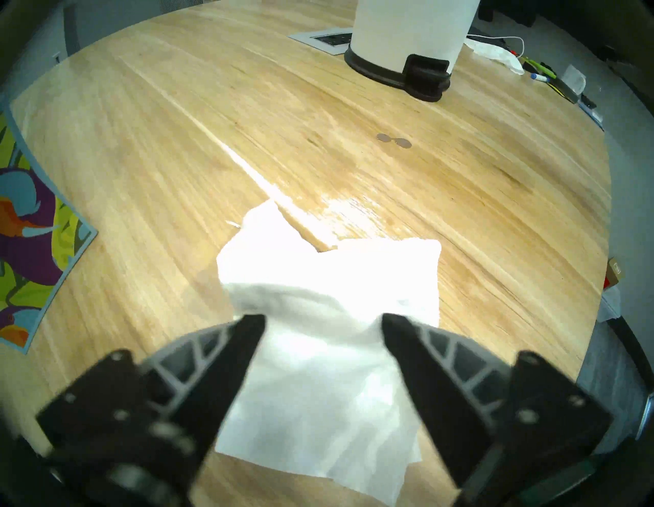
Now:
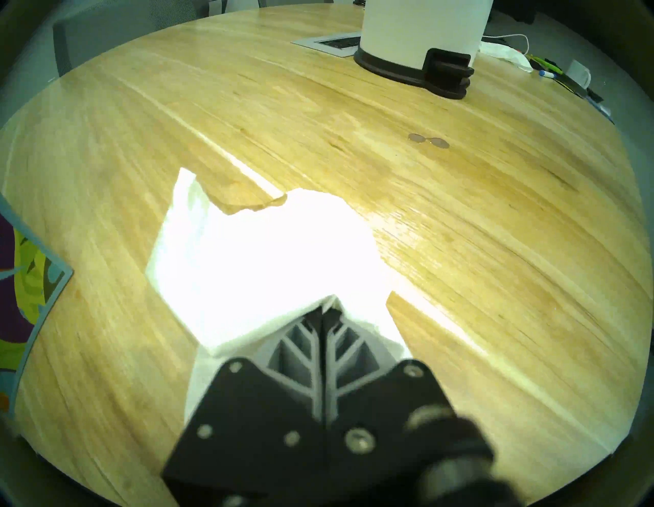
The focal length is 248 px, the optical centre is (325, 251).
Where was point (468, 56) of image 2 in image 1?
[447, 62]
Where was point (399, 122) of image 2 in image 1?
[370, 121]
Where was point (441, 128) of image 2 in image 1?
[407, 129]
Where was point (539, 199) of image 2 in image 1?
[482, 195]
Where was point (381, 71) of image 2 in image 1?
[365, 72]
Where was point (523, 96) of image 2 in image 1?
[501, 99]
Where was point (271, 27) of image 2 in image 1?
[271, 17]
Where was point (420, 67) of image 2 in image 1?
[400, 70]
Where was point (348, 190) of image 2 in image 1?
[316, 179]
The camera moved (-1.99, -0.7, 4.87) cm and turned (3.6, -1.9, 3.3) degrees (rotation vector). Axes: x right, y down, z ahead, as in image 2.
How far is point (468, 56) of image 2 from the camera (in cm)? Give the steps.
Match in image 1: (447, 62)
Lens distortion: too large to triangulate
Estimated depth ≈ 27.4 cm
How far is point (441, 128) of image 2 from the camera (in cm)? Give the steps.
Match in image 1: (407, 129)
Lens distortion: too large to triangulate
Estimated depth ≈ 23.7 cm
